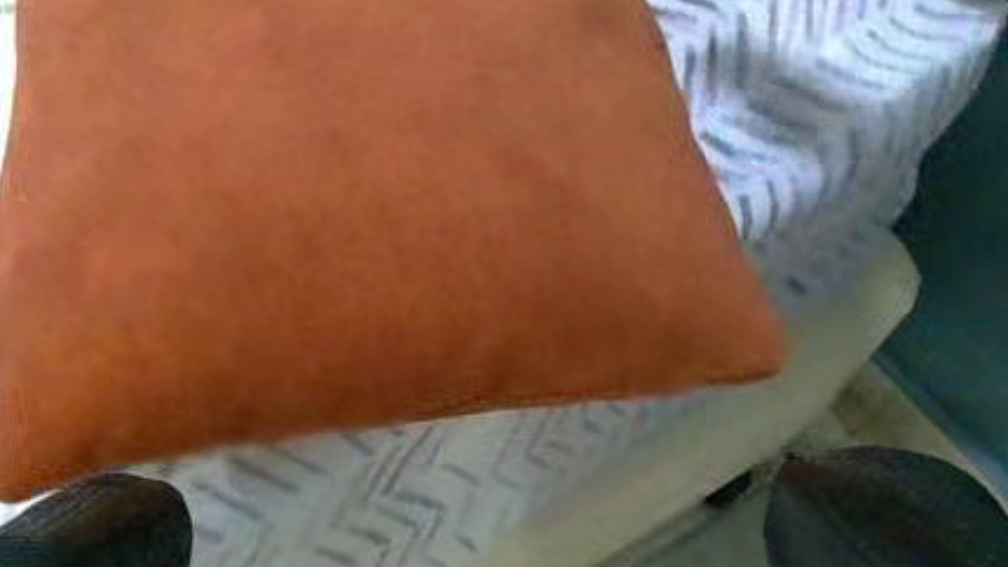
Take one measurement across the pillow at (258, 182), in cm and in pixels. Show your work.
Real span ≈ 21.7 cm
Opposite edges: (1, 182), (713, 182)
Span in pixels = 713 - 1 = 712 px
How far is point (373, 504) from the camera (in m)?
0.39
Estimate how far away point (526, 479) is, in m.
0.45
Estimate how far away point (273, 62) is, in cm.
27.4
